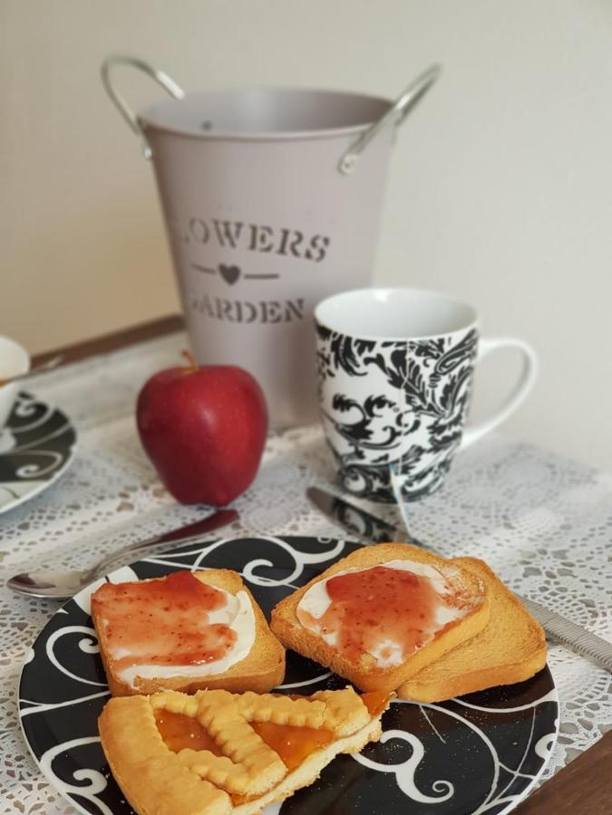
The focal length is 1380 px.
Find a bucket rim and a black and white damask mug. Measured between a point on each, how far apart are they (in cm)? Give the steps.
Bucket rim: pixel (260, 134), depth: about 72.5 cm
Black and white damask mug: pixel (402, 387), depth: about 70.4 cm
Gap in the image plane: about 15.2 cm
Depth gap = 72.5 - 70.4 = 2.1 cm
Straight-line distance = sqrt(gap in the image plane^2 + depth gap^2) = sqrt(15.2^2 + 2.1^2) = 15.3 cm
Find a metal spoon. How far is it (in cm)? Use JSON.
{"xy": [82, 578], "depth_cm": 65.9}
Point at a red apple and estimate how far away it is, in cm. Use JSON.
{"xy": [203, 431], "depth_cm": 71.8}
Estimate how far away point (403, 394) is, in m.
0.707
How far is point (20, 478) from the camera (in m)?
0.738
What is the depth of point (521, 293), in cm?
93.7
